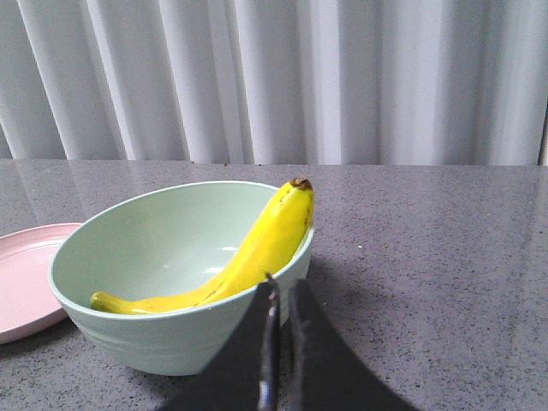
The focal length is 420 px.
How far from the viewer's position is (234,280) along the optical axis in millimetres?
309

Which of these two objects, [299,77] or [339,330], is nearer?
[339,330]

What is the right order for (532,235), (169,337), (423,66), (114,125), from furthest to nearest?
1. (114,125)
2. (423,66)
3. (532,235)
4. (169,337)

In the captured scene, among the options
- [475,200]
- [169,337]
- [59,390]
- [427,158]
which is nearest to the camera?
[169,337]

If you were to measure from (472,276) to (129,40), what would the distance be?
0.65 meters

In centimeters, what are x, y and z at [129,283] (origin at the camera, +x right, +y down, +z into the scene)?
(-13.3, 7.9, 37.9)

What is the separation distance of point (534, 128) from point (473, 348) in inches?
16.24

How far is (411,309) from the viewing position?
36.3 cm

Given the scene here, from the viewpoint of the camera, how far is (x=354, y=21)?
2.018ft

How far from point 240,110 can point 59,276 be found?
1.598ft

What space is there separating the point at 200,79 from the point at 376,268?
46.3cm

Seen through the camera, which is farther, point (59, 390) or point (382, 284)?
point (382, 284)

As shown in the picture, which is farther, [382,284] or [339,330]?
[382,284]

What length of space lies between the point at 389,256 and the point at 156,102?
0.53m

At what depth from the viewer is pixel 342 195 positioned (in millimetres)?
583

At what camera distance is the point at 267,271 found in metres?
0.30

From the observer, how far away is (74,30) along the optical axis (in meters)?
0.76

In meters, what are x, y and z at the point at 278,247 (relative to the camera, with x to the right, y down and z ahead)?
(0.001, 0.037, 0.306)

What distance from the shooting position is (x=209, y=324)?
0.25 metres

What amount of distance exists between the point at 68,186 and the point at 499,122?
69.9 cm

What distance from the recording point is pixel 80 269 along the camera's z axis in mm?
340

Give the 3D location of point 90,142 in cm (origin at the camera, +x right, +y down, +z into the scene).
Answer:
(-37.9, -10.9, 85.5)

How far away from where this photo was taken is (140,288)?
15.05 inches
